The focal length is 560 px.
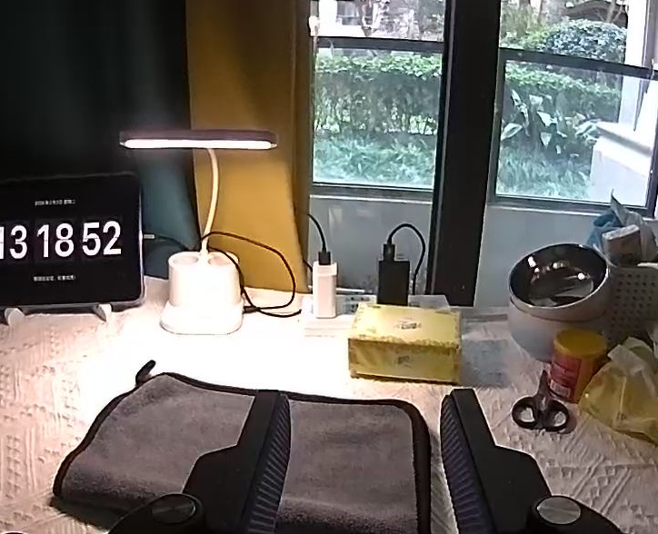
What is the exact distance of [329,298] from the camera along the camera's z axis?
0.674 metres

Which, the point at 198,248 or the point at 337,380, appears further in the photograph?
the point at 198,248

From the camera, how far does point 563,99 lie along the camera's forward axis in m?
2.274

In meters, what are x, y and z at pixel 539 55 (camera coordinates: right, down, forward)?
(0.853, -0.867, 2.064)

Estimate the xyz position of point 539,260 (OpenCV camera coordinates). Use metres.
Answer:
(0.253, -0.008, 0.643)

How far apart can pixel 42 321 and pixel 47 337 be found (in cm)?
4.5

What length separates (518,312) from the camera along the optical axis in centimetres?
60.8

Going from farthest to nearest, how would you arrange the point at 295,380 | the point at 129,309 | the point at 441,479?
the point at 129,309, the point at 295,380, the point at 441,479

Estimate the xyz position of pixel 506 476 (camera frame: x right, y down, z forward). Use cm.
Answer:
(3.1, 3.8, 9.2)

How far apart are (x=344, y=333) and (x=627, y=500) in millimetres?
387

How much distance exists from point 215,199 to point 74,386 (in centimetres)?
28.9

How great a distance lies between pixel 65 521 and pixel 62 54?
59.1 centimetres

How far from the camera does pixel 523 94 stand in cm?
226.0

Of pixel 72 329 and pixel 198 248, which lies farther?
pixel 198 248

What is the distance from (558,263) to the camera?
631 mm

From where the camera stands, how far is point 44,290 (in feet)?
2.259

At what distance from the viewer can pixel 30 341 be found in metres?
0.625

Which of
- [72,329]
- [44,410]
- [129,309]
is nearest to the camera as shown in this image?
[44,410]

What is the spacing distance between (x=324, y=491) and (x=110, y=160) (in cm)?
54.5

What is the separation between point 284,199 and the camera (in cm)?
68.4

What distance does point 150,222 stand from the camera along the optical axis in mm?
751

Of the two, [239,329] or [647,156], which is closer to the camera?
[239,329]

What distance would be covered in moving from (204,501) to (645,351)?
21.34 inches
